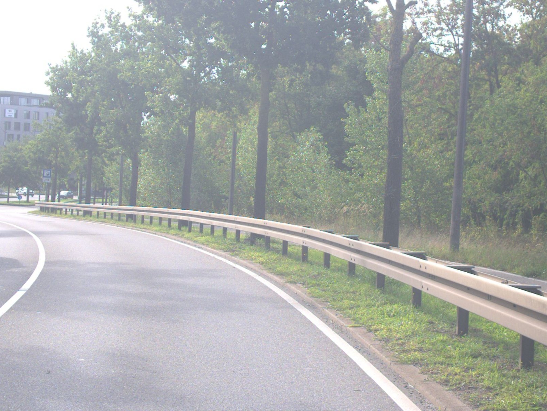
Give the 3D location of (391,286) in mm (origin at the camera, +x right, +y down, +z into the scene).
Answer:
(1521, 1029, 15101)

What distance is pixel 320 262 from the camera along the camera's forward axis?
20889 millimetres

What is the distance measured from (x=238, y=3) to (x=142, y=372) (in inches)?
759

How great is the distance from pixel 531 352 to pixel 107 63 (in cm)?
4505

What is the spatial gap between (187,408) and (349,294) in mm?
7216

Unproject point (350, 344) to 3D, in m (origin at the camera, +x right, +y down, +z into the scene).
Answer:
(0.73, 1.31, 11.18)

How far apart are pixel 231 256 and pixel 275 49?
6931 millimetres

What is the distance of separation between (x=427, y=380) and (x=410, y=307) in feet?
14.4

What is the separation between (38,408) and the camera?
8.17 m

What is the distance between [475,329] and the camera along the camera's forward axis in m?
11.0

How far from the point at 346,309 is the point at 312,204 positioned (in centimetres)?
3686

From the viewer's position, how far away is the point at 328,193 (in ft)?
164

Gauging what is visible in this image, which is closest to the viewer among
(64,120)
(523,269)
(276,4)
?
(523,269)

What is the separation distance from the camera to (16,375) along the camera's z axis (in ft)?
30.9

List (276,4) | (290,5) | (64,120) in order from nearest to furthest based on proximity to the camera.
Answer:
(276,4), (290,5), (64,120)

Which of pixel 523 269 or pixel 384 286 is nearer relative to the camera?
pixel 384 286

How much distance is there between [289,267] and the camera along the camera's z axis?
64.4 feet

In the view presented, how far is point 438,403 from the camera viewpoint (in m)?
8.12

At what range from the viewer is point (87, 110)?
62.7 metres

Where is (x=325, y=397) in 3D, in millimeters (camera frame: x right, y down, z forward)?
(377, 1387, 8522)

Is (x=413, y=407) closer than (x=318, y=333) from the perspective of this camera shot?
Yes

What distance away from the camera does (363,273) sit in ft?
56.0

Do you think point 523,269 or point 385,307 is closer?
point 385,307
